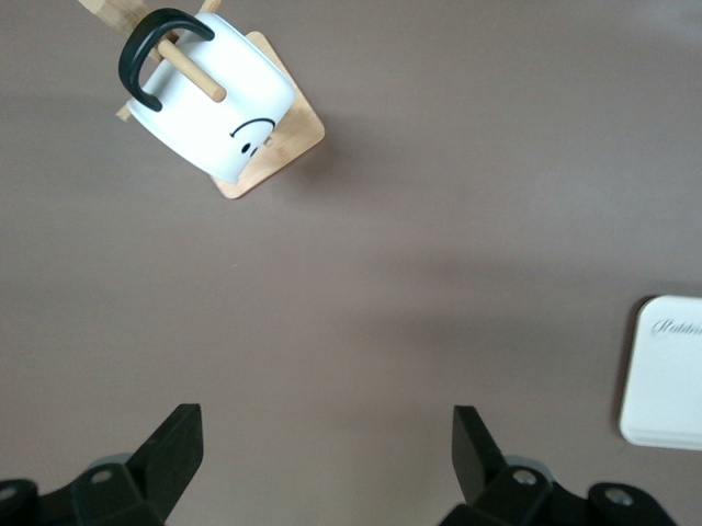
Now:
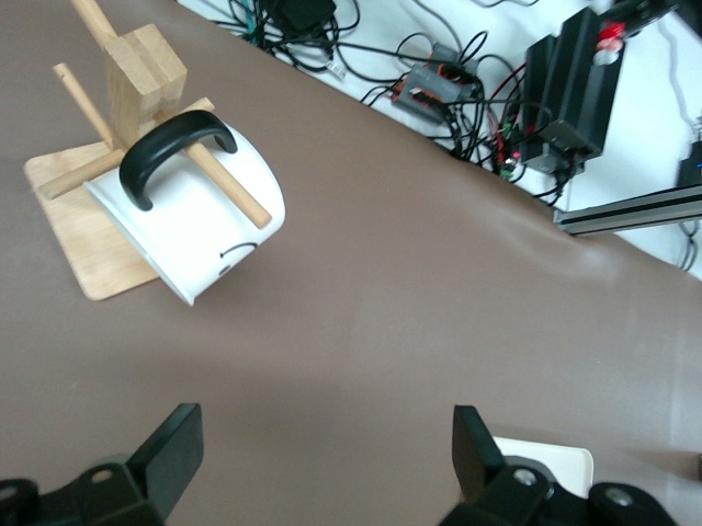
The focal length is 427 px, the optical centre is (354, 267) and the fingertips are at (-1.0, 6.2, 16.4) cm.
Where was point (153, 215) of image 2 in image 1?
[165, 113]
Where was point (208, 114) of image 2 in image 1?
[170, 10]
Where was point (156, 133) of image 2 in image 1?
[132, 38]
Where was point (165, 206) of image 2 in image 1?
[171, 103]
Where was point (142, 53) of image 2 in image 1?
out of view
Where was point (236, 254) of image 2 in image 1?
[250, 131]
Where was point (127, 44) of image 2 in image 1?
out of view
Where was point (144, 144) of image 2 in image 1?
[125, 51]
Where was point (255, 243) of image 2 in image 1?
[265, 118]
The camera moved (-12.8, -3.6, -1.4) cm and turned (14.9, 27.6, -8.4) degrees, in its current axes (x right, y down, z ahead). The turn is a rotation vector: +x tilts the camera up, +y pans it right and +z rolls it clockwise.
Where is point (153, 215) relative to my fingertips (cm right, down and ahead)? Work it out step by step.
Same point in image 1: (165, 113)
Lens distortion: small
Corrected for the turn = (165, 113) rotated by (-14.9, -27.6, 8.4) degrees = (-114, 143)
Parallax in x = -114 - 153 = -267 px
Pixels from centre = -114 - 354 = -468 px
Depth = (focal length × move right - pixels from centre × move ahead) / parallax = (427 × (-12.8) - (-468) × (-1.4)) / (-267) = (-5465.6 - 655.2) / (-267) = -6120.8 / (-267) = 22.9 cm
Right of the camera = (x - centre x) × depth / focal length = (153 - 354) × 22.9 / 427 = -10.8 cm
Down from the camera = (y - centre y) × depth / focal length = (215 - 267) × 22.9 / 427 = -2.8 cm
Offset = (right, down, depth) - fingertips = (-10.8, -2.8, 22.9) - (-1.0, 6.2, 16.4) = (-9.8, -9.0, 6.5) cm
Between the fingers? no
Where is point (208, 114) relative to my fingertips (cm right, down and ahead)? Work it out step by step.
Same point in image 1: (170, 10)
Lens distortion: small
Corrected for the turn = (170, 10) rotated by (-14.9, -27.6, 8.4) degrees = (-58, 37)
Parallax in x = -58 - 208 = -266 px
Pixels from centre = -58 - 354 = -412 px
Depth = (focal length × move right - pixels from centre × move ahead) / parallax = (427 × (-12.8) - (-412) × (-1.4)) / (-266) = (-5465.6 - 576.8) / (-266) = -6042.4 / (-266) = 22.7 cm
Right of the camera = (x - centre x) × depth / focal length = (208 - 354) × 22.7 / 427 = -7.8 cm
Down from the camera = (y - centre y) × depth / focal length = (114 - 267) × 22.7 / 427 = -8.1 cm
Offset = (right, down, depth) - fingertips = (-7.8, -8.1, 22.7) - (-1.0, 6.2, 16.4) = (-6.8, -14.3, 6.3) cm
Between the fingers? no
